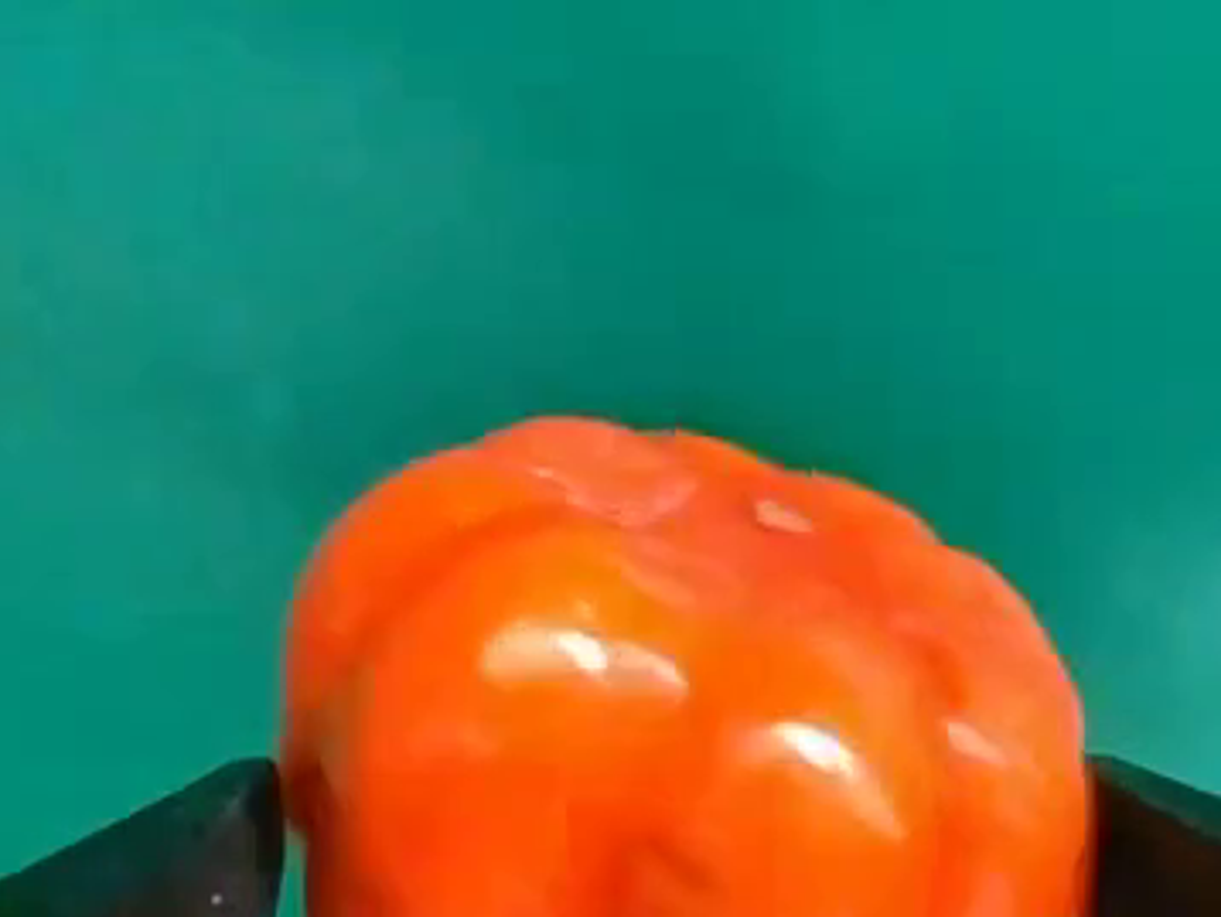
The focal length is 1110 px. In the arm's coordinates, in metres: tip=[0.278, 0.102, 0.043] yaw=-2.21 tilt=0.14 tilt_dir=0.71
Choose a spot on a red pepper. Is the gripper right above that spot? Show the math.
Red pepper: pixel (687, 836)
Where the gripper would land: (683, 806)
Offset right in the picture ~ 0.001 m
Offset up in the picture ~ 0.008 m, after correcting for the viewing angle (in raw pixels, the point is below the landing spot)
Picture right, in the arm's axes = (cos(yaw), sin(yaw)) = (cos(-2.21), sin(-2.21)) = (-0.597, -0.803)
Picture up, in the arm's axes = (-sin(yaw), cos(yaw)) = (0.803, -0.597)
Move = offset right * picture right + offset up * picture up = 0.001 * (-0.597, -0.803) + 0.008 * (0.803, -0.597) = (0.006, -0.006) m
Goal = tip + move = (0.278, 0.102) + (0.006, -0.006) = (0.284, 0.096) m
Length of the move = sqrt(0.006**2 + (-0.006)**2) = 0.008 m
Lined up (within 0.02 m)? 0.008 < 0.02, so yes
